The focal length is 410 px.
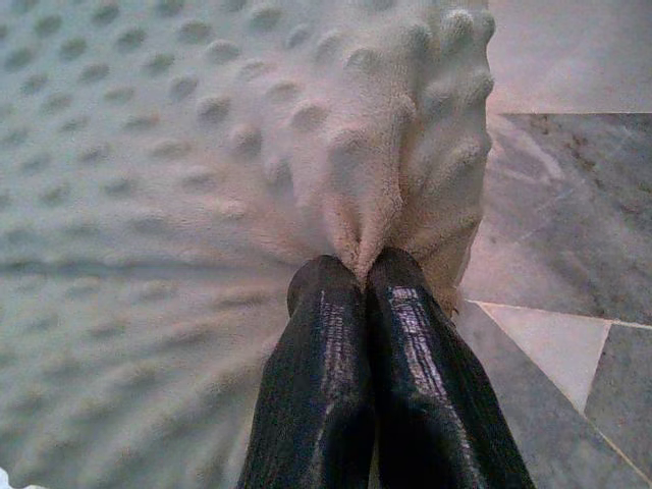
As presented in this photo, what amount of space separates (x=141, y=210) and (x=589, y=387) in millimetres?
505

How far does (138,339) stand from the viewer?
105 millimetres

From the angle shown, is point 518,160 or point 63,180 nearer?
point 63,180

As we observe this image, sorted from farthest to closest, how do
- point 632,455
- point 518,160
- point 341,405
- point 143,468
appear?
point 518,160
point 632,455
point 143,468
point 341,405

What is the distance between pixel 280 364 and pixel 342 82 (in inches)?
2.88

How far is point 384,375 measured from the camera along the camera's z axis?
6.4 cm

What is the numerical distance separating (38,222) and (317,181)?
3.44 inches

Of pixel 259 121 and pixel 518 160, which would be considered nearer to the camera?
pixel 259 121

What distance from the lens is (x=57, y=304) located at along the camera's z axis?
0.380 ft

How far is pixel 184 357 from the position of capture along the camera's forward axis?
3.98 inches

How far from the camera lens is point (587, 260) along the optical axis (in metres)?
0.52

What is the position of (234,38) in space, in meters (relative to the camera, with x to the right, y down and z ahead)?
(-0.030, -0.065, 0.132)

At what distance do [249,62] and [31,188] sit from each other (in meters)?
0.08

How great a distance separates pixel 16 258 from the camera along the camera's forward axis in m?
0.12

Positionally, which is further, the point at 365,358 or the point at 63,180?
the point at 63,180

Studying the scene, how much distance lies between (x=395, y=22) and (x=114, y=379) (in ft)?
0.38

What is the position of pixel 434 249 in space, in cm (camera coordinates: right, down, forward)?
(2.8, 0.2, 11.1)

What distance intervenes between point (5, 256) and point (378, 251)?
0.375 ft

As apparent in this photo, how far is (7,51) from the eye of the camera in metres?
0.16

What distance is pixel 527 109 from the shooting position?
658 millimetres

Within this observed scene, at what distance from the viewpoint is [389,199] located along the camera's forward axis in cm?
9.2

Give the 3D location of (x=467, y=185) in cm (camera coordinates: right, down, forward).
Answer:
(3.8, -1.5, 11.4)

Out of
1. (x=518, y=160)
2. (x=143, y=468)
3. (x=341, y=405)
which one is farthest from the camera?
(x=518, y=160)
